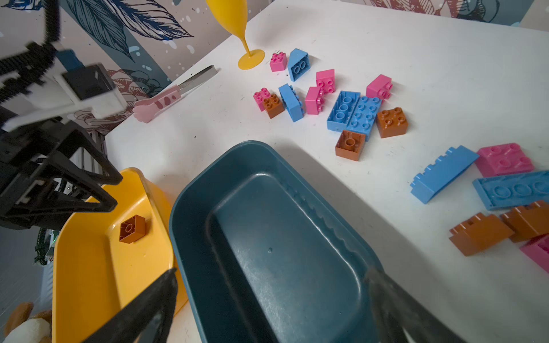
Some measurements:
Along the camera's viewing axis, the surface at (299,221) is 26 cm out.
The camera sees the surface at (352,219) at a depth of 24 cm.
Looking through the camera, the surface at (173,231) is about 24 cm away.
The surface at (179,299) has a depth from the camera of 24 cm.
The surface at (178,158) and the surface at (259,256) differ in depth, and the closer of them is the surface at (259,256).
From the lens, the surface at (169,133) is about 46 cm away.
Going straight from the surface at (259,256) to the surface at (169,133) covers 36 cm.
